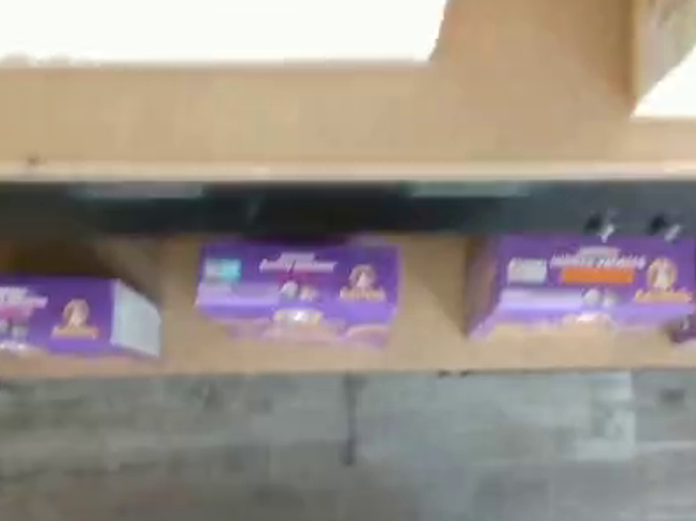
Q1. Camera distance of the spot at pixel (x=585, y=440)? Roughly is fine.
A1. 0.98 m

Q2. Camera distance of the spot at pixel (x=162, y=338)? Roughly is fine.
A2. 0.94 m

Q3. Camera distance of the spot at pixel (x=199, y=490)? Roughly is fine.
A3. 0.98 m

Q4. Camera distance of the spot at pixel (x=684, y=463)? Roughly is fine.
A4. 0.98 m

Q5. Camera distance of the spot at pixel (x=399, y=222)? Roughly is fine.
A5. 0.33 m

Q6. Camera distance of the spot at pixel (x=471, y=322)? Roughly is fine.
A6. 0.88 m

